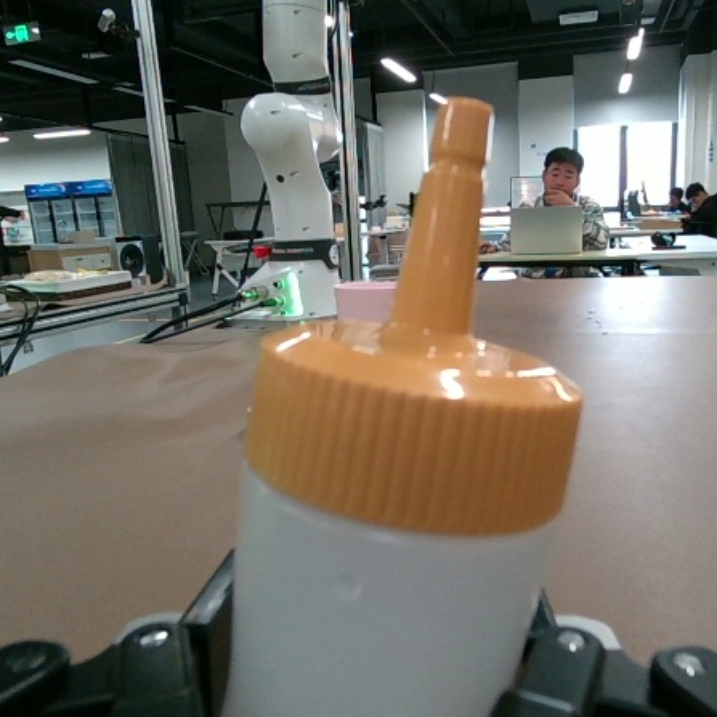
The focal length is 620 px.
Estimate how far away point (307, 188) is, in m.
1.089
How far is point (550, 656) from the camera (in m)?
0.108
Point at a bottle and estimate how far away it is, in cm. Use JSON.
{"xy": [413, 441], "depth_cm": 8.4}
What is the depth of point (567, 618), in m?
0.151
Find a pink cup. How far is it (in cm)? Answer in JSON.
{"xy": [363, 300], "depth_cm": 55.2}
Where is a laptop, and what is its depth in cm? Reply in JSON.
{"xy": [541, 230], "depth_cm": 276.1}
